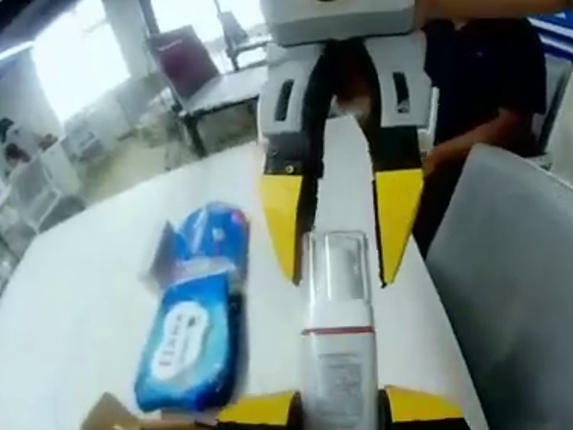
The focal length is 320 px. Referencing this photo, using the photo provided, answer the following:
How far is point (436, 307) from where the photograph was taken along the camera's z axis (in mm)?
307

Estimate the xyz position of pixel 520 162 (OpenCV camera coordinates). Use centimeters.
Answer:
(20.3, -5.3, 22.8)

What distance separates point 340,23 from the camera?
0.467 ft

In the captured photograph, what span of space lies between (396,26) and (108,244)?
2.327ft

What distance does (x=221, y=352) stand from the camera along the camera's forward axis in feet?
1.025

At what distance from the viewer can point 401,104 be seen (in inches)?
5.36

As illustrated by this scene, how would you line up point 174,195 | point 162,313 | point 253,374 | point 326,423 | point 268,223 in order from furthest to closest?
point 174,195, point 162,313, point 253,374, point 268,223, point 326,423

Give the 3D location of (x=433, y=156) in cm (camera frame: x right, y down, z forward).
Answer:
(40.0, -17.1, 81.7)

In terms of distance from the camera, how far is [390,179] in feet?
0.419

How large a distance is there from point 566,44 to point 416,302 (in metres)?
1.619

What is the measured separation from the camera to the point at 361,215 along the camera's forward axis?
45.6 cm

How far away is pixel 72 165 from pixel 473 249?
4614 millimetres

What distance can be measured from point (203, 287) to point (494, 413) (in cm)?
36.8

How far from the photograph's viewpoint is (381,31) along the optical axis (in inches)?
5.64

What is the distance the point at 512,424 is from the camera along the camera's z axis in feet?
0.642

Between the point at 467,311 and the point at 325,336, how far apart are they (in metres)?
0.261

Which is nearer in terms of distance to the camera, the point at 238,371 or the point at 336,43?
the point at 336,43

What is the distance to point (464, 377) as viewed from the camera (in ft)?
0.781

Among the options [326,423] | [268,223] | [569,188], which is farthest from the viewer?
[569,188]

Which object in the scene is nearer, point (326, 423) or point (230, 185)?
point (326, 423)

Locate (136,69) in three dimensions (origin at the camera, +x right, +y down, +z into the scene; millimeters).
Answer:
(-2331, -2203, 4142)

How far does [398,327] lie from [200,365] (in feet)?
0.698

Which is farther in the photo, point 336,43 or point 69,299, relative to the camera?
point 69,299
